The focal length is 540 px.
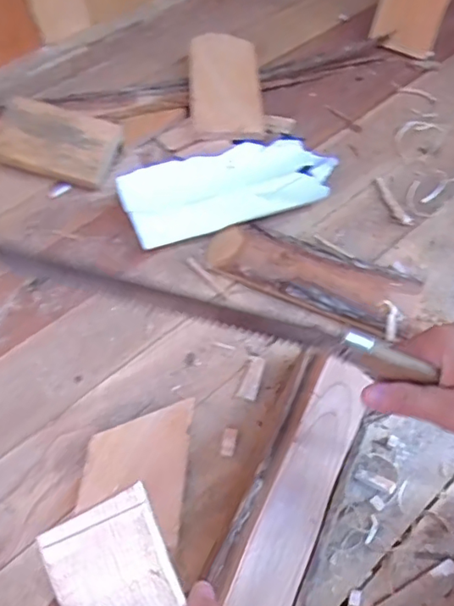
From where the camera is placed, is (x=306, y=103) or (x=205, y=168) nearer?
(x=205, y=168)

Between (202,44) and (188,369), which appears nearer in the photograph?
(188,369)

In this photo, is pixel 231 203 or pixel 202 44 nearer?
pixel 231 203

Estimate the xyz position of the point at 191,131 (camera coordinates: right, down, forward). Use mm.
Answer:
(-47, -228, 727)

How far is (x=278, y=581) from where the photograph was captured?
0.416 m

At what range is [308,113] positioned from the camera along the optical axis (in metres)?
0.770

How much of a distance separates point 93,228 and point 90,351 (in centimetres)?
16.7

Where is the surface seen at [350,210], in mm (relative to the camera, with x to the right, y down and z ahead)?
(156, -117, 686)

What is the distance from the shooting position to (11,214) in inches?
26.52

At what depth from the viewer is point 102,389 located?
55.9cm

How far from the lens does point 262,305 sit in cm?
61.8

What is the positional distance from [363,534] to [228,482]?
0.129m

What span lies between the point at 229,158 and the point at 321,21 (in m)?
0.397

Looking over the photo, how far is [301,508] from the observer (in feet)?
1.459

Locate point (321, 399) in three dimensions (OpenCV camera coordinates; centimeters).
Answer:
(8.3, 8.5, 47.8)

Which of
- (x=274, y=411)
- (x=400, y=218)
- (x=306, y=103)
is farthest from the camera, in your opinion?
(x=306, y=103)

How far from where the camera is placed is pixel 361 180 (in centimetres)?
71.5

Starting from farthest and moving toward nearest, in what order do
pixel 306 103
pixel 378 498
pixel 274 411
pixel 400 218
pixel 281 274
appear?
pixel 306 103
pixel 400 218
pixel 281 274
pixel 274 411
pixel 378 498

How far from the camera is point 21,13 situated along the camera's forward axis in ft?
2.515

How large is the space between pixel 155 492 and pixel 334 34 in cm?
78.2

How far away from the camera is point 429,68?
2.747ft

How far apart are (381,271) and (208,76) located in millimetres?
377

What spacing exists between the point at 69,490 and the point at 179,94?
1.750ft
